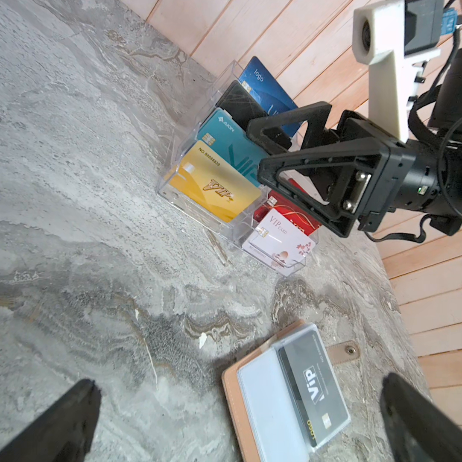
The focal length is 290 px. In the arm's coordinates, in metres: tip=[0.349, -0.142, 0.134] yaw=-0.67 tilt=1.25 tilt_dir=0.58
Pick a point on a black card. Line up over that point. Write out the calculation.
Black card: pixel (312, 397)
Going straight down, the gripper lands at: (85, 425)
Offset right in the image: about 0.206 m
Offset up in the image: about 0.031 m
Image right, in the arm's axes = (cos(yaw), sin(yaw)) = (cos(-0.67), sin(-0.67)) = (0.784, -0.621)
Image up, in the arm's axes = (-sin(yaw), cos(yaw)) = (0.621, 0.784)
Move = offset right * image right + offset up * image up = 0.206 * (0.784, -0.621) + 0.031 * (0.621, 0.784) = (0.181, -0.104) m
Goal = tip + move = (0.349, -0.142) + (0.181, -0.104) = (0.530, -0.246) m
Distance to move = sqrt(0.181^2 + (-0.104)^2) = 0.209 m
Lined up before the move (within 0.02 m)? 0.209 >= 0.02, so no
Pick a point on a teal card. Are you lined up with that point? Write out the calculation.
Teal card: pixel (226, 149)
Going straight down, the gripper lands at: (85, 425)
Offset right in the image: about 0.042 m
Offset up in the image: about 0.202 m
Image right, in the arm's axes = (cos(yaw), sin(yaw)) = (cos(-0.67), sin(-0.67)) = (0.784, -0.621)
Image up, in the arm's axes = (-sin(yaw), cos(yaw)) = (0.621, 0.784)
Move = offset right * image right + offset up * image up = 0.042 * (0.784, -0.621) + 0.202 * (0.621, 0.784) = (0.158, 0.132) m
Goal = tip + move = (0.349, -0.142) + (0.158, 0.132) = (0.507, -0.010) m
Distance to move = sqrt(0.158^2 + 0.132^2) = 0.206 m
Lined up (within 0.02 m)? 0.206 >= 0.02, so no
